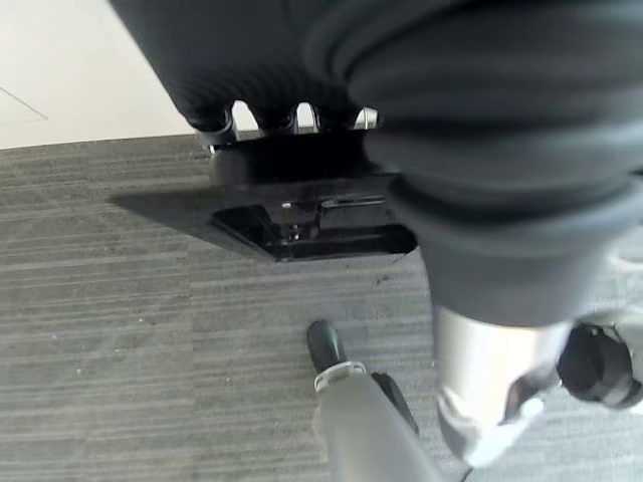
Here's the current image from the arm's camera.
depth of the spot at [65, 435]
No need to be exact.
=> Roughly 65 cm.
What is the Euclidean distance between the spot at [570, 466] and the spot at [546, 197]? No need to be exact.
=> Roughly 90 cm.
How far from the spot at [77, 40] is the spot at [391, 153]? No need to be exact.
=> Roughly 60 cm.
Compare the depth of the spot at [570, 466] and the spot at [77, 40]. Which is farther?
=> The spot at [570, 466].
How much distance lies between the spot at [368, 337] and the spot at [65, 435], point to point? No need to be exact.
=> Roughly 67 cm.
